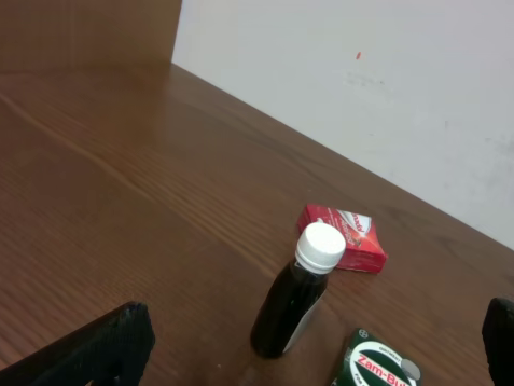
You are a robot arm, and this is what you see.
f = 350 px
<question>How do I reposition the tool tip sideways and up or down so it's aimed at the green Zam-Buk box near (375, 368)?</question>
<answer>Right: 2.0 in, down: 6.3 in.</answer>
<question>Left or right of the gripper: the red box near (365, 257)?</question>
<answer>Right.</answer>
<question>Is the fingertip distance to the white cap near (320, 249) shorter than 10 in?</question>
<answer>Yes.</answer>
<question>2 in forward along the gripper axis — would that still leave it short of the green Zam-Buk box near (375, 368)?</question>
<answer>Yes.</answer>
<question>Estimate the straight-line distance from the gripper tips to the dark bottle near (299, 287).</question>
<answer>5.4 in.</answer>
